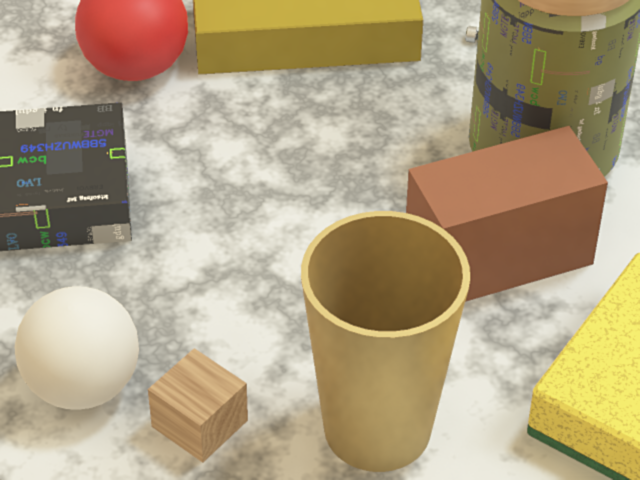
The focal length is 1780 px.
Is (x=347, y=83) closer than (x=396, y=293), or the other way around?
(x=396, y=293)

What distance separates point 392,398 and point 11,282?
0.23 metres

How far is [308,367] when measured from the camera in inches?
33.59

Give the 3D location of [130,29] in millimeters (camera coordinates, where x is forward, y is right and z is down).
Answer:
(949, -101, -112)

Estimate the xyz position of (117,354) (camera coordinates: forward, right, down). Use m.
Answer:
(0.805, -0.091, 0.052)

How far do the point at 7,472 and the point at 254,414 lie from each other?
4.58 inches

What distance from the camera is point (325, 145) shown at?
95.7 centimetres

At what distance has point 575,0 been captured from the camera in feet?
2.74

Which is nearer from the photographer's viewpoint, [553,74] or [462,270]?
[462,270]

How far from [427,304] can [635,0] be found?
0.19 m

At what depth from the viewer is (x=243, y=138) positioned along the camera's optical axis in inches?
37.79

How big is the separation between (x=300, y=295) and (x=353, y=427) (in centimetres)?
11.5

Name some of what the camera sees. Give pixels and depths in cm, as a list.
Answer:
- ball [76,347]: 79.6 cm
- block [515,208]: 84.4 cm

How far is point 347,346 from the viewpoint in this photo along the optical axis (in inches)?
29.03

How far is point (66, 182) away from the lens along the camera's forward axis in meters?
0.90

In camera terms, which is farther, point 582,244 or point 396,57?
point 396,57

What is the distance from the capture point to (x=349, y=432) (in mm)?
792

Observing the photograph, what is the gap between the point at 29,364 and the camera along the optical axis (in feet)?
2.64
